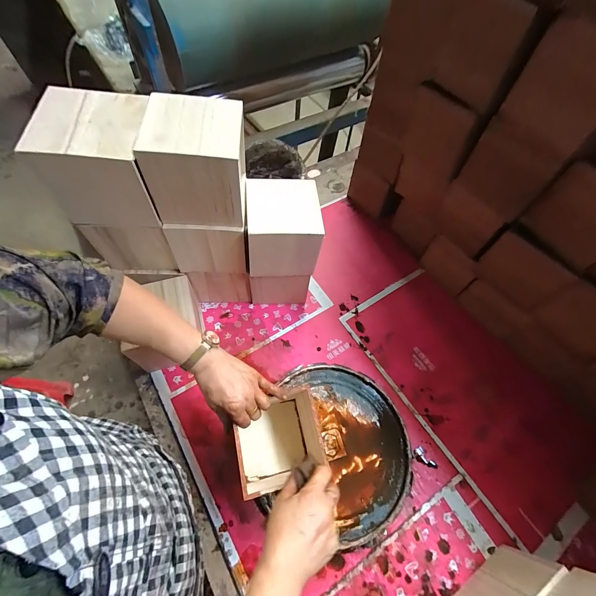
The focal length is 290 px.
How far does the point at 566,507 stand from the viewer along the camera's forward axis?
1.736 feet

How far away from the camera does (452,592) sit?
1.529 feet

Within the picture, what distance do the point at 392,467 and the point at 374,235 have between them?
56.3cm

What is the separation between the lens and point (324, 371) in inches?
24.05

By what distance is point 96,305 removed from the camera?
13.11 inches

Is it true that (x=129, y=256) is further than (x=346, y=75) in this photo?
No

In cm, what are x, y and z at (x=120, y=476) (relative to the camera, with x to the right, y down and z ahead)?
(-14.3, 14.4, 23.7)

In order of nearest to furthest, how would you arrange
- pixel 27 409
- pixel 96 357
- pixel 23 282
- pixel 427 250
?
pixel 27 409 → pixel 23 282 → pixel 427 250 → pixel 96 357

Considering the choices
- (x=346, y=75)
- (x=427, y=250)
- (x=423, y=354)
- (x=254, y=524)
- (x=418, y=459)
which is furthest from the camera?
(x=346, y=75)

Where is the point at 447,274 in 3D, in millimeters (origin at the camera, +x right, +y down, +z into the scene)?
(363, -57, 716)

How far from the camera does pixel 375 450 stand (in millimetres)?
551

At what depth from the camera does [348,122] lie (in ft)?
3.25

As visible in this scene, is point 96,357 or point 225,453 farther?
point 96,357

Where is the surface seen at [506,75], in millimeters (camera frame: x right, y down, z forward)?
(290, -309, 408)

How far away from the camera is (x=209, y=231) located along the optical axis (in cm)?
47.3

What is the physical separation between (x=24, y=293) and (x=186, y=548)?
1.059 ft

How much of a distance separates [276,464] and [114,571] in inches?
13.35

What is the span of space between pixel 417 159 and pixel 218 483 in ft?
2.47

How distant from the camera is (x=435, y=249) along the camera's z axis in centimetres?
72.9

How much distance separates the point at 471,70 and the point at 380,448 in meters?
0.73

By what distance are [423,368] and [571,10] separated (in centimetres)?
57.0

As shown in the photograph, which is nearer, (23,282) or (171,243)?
(23,282)

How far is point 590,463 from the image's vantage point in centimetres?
54.0
